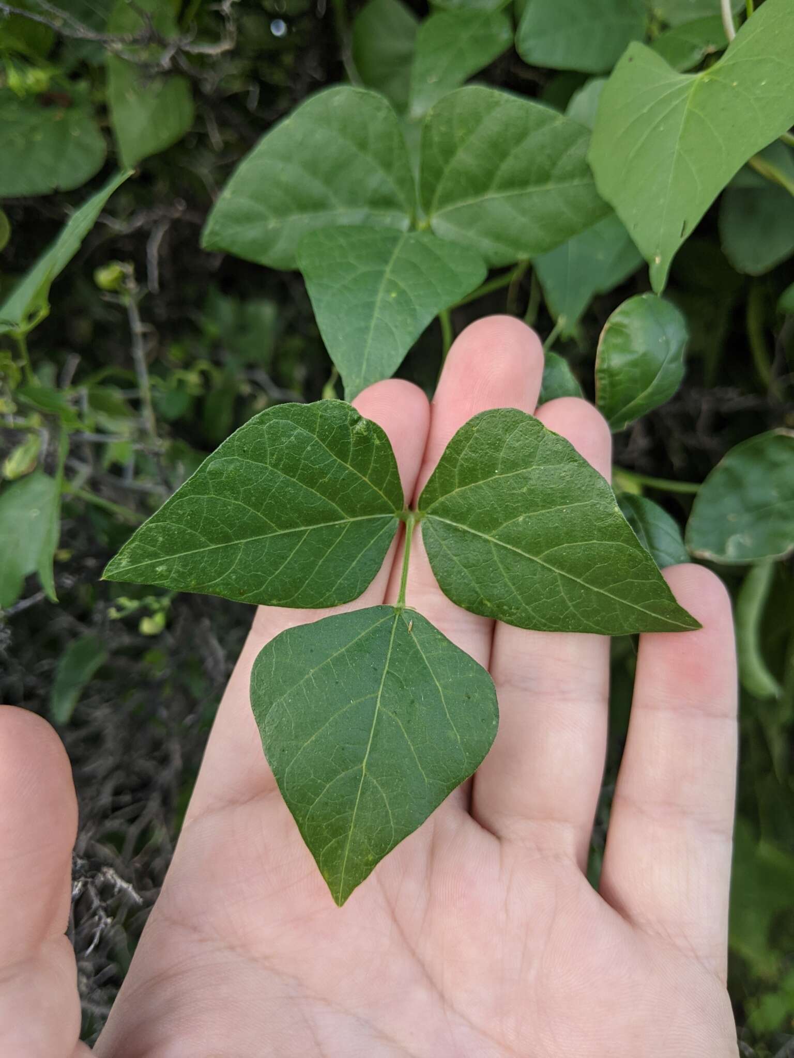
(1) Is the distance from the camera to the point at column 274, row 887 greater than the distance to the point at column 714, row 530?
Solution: No
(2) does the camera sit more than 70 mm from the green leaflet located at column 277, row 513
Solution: Yes
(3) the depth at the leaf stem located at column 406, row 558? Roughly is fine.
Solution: Approximately 170 mm
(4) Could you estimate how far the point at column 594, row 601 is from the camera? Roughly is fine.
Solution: Approximately 159 mm
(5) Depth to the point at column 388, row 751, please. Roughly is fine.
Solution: Approximately 155 mm
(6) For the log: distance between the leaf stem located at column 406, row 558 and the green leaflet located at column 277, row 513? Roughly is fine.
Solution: Approximately 24 mm
